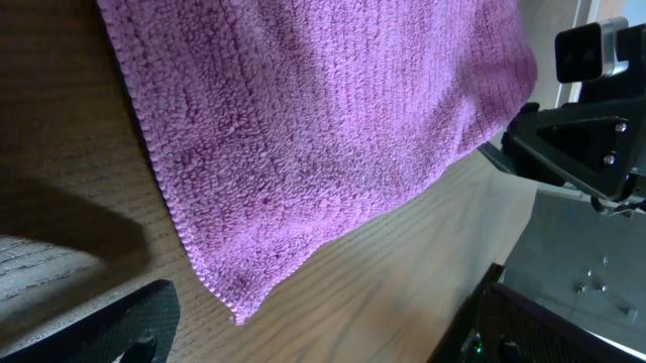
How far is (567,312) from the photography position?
2873 millimetres

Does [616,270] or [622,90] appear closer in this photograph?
[622,90]

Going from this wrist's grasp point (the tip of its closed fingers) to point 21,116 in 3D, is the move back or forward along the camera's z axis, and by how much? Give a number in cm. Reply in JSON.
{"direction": "back", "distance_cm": 2.2}

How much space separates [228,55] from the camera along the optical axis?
0.346 ft

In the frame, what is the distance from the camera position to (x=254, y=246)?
0.418 feet

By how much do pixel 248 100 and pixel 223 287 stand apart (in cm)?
6.8

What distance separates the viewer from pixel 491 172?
41.2 cm

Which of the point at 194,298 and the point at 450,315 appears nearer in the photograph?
the point at 194,298

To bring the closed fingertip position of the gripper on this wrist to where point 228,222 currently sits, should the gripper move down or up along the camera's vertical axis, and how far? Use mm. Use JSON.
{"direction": "up", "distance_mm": 20}

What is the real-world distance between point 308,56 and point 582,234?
3.506 metres

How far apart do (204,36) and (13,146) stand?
0.056 meters

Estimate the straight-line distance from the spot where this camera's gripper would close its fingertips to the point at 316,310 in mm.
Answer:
94

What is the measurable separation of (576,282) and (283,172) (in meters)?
3.595

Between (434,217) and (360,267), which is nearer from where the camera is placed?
(360,267)

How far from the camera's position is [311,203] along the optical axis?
136mm

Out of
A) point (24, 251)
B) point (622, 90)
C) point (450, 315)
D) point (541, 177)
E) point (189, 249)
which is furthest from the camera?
point (450, 315)

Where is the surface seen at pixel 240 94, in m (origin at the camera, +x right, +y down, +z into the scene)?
(-0.029, -0.030, 0.111)

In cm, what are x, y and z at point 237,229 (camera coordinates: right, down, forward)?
(-3.1, 1.7, 11.6)

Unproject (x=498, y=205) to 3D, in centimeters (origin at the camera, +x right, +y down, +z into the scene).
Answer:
(26.2, 3.6, 49.6)

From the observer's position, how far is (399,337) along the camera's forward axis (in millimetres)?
293

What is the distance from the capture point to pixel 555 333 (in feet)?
0.212

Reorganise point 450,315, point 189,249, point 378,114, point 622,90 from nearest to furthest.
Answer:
point 189,249, point 378,114, point 622,90, point 450,315

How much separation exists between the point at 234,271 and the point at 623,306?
3682mm

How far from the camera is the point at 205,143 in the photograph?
0.348ft

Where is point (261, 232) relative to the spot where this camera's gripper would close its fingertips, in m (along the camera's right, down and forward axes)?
(-0.023, -0.014, 0.030)

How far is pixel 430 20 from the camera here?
7.60 inches

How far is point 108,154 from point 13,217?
0.024 metres
